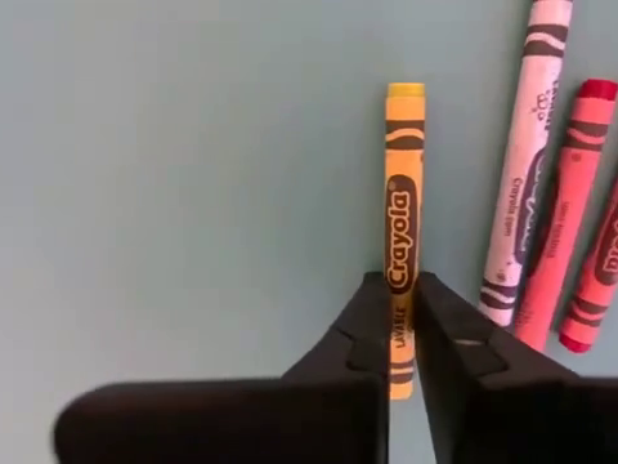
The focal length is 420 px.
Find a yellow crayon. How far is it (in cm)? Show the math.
Location: (401, 245)
Edges: (404, 83), (404, 398)
Apparent span = 398 - 83 = 315 px
True span: about 7.7 cm
Distance from the camera = focal length * true span / apparent span = 420 * 7.7 / 315 = 10.3 cm
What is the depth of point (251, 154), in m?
0.099
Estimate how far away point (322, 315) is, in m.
0.110
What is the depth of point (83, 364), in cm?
10.2
